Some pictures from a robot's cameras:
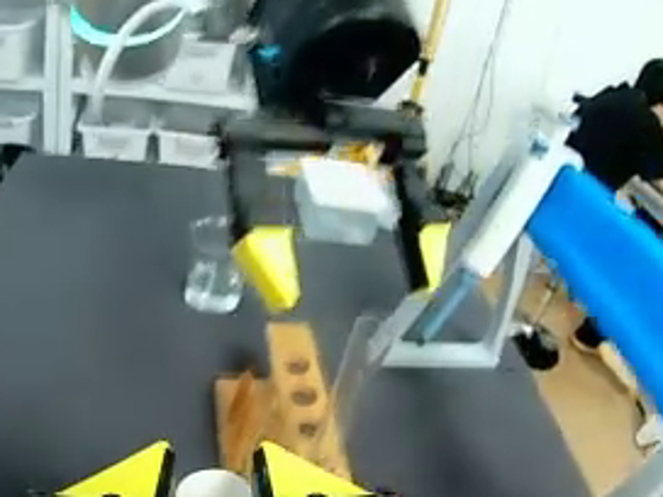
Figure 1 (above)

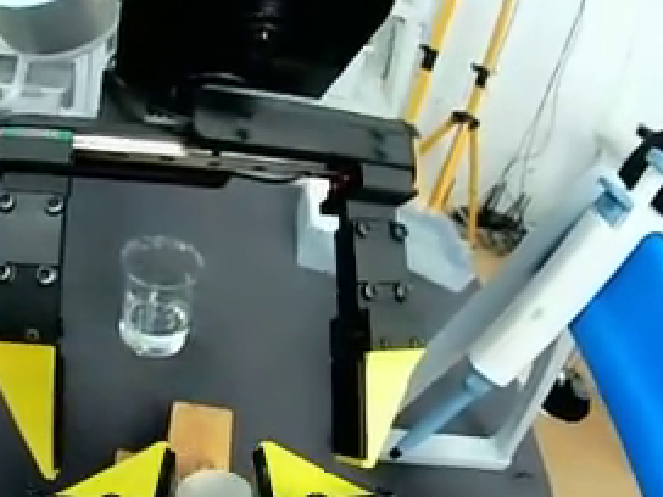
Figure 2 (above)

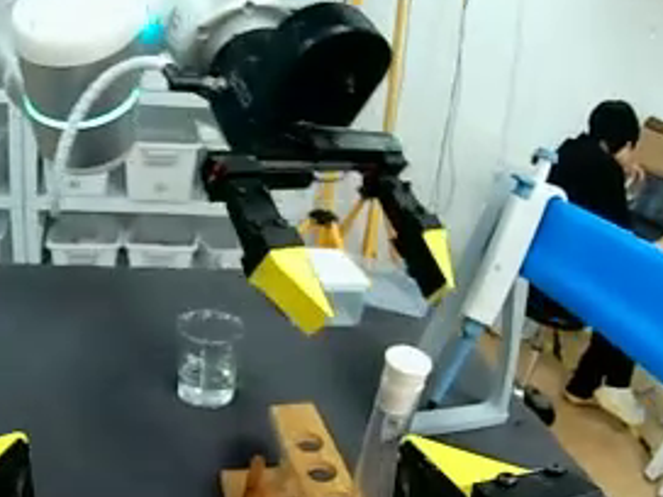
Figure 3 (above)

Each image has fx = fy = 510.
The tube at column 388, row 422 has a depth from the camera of 23.1cm.
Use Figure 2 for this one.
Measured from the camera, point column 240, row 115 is 14.3cm away.
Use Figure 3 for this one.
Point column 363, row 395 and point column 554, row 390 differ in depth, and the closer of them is point column 363, row 395.
